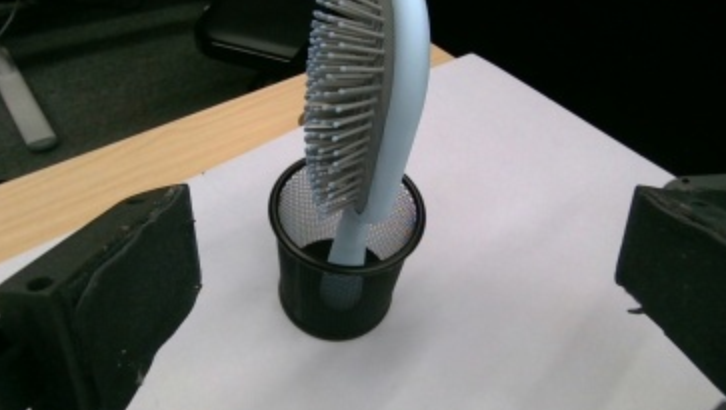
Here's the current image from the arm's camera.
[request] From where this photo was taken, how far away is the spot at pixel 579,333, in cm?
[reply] 32.9
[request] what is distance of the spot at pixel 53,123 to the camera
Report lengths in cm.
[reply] 126.8
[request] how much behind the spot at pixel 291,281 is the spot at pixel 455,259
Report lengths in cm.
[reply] 9.3
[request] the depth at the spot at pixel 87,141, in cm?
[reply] 124.1
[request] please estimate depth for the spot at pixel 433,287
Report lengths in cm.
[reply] 33.8
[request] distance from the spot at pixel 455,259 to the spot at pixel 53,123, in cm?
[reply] 135.5
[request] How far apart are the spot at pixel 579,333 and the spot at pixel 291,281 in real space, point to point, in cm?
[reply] 22.6
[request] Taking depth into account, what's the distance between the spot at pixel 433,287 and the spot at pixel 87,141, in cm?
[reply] 125.0
